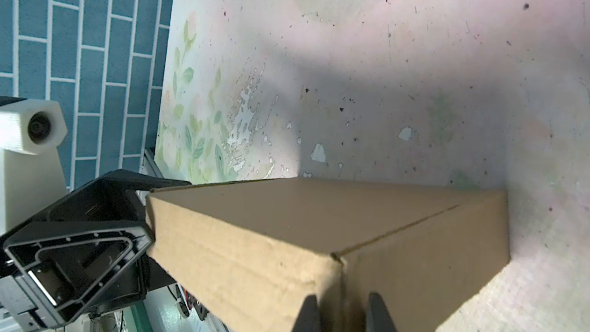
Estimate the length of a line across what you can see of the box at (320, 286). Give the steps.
Real size ≈ 15.0 cm
Endpoints: (174, 277), (471, 296)
Size in pixels = √((471 − 174)² + (296 − 277)²) = 298 px
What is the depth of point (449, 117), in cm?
21.5
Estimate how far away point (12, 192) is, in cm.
20.2
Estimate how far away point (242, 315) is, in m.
0.120
